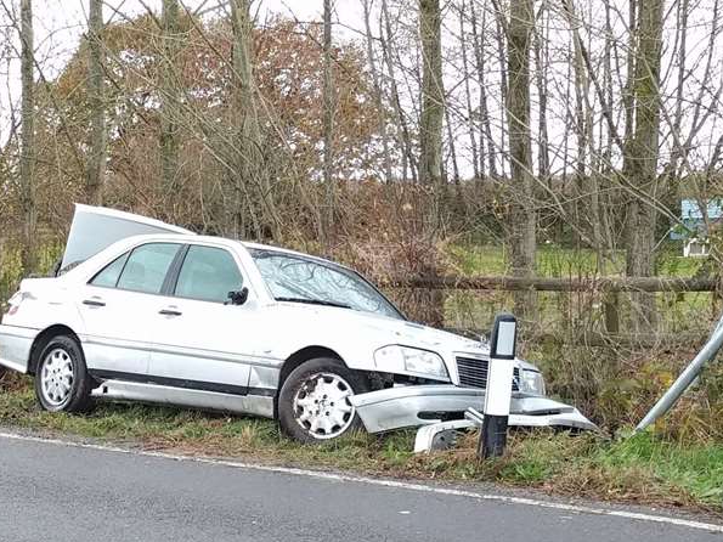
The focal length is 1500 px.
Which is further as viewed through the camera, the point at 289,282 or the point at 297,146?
the point at 297,146

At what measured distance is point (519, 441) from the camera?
10155 mm

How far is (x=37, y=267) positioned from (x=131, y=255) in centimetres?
577

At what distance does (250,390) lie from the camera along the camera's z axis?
11.3 meters

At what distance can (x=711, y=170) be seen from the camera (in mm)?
13384

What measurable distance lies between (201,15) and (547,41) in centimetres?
429

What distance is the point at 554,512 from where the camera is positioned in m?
8.28

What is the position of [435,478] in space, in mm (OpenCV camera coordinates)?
(470, 1314, 9505)

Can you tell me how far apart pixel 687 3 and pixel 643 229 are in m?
2.13

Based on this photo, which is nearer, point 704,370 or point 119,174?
point 704,370

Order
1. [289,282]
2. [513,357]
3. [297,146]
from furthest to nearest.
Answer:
[297,146] → [289,282] → [513,357]

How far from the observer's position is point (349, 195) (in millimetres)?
15963

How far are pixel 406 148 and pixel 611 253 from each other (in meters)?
2.89

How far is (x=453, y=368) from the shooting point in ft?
35.4

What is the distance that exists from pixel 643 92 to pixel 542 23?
1.22m

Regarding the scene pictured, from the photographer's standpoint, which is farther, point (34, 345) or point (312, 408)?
point (34, 345)

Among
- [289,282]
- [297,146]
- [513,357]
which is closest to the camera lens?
[513,357]

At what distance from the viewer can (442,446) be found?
10178 mm

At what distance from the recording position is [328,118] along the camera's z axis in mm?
15480

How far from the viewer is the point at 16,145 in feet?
65.0

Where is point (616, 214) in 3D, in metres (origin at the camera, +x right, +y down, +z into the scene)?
(2.39, -0.53, 14.04)

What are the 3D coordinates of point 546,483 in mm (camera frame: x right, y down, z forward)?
(1133, 1300, 9194)

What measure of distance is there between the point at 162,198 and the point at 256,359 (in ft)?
21.0
